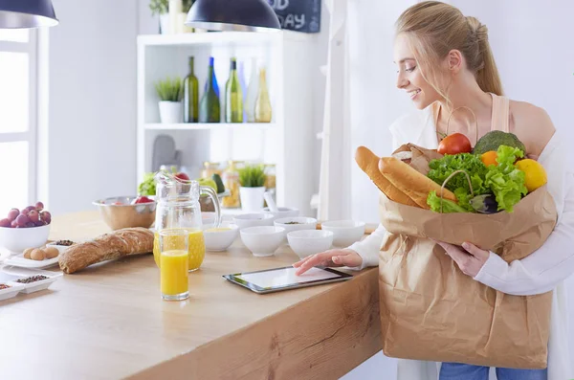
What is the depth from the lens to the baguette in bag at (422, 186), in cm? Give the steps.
Edges: (382, 157), (452, 201)
Actual size across the view ≈ 16.5 cm
Size in the image = √((452 - 382)² + (201 - 157)²) = 83 px
Focal length ≈ 680 px
Depth = focal length × actual size / size in the image = 680 × 16.5 / 83 = 135.2 cm
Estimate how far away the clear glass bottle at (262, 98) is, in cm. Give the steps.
Edges: (263, 67), (263, 122)
Actual size across the view ≈ 28.8 cm
Size in the image = 122 - 67 = 55 px
Depth = focal length × actual size / size in the image = 680 × 28.8 / 55 = 356.1 cm
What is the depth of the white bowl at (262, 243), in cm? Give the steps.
Edges: (239, 234), (285, 234)
Actual size across the view ≈ 12.0 cm
Size in the image = 285 - 239 = 46 px
Depth = focal length × actual size / size in the image = 680 × 12.0 / 46 = 177.4 cm
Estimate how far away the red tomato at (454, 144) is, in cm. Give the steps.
Edges: (437, 149), (471, 144)
Actual size across the view ≈ 7.4 cm
Size in the image = √((471 - 437)² + (149 - 144)²) = 34 px
Depth = focal length × actual size / size in the image = 680 × 7.4 / 34 = 148.0 cm
